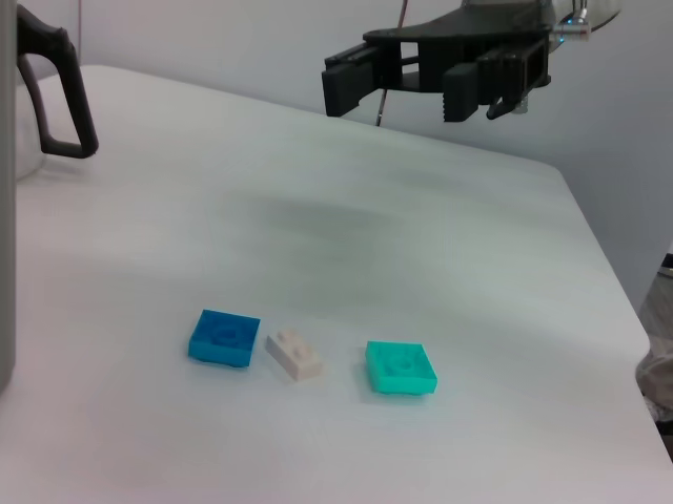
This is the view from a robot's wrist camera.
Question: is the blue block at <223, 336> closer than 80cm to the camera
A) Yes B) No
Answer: A) Yes

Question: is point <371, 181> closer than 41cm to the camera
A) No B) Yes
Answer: A) No

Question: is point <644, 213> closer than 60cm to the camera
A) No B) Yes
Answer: A) No

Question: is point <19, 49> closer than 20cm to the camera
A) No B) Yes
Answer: A) No

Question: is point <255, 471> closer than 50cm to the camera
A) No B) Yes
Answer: B) Yes

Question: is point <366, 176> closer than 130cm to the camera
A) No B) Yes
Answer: B) Yes

